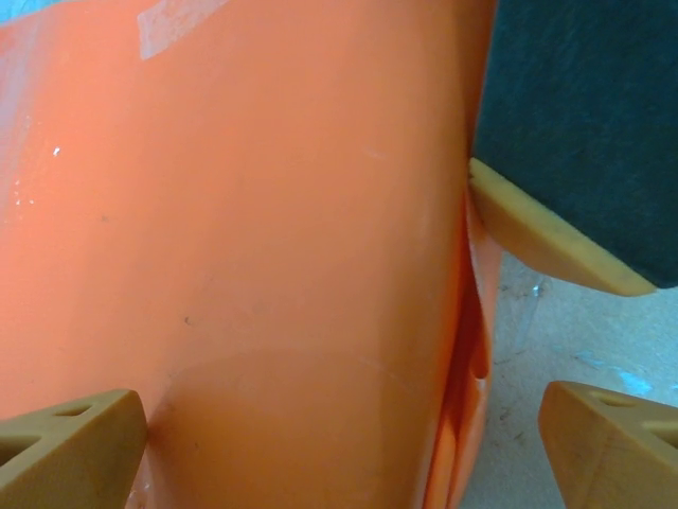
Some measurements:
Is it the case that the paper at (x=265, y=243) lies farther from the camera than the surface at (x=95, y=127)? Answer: No
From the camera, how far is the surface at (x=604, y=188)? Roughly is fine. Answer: 60 mm
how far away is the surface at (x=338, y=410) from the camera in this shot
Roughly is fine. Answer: 90 mm
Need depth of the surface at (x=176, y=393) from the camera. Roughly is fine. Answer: 104 mm
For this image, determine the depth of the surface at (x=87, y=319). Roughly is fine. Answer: 119 mm
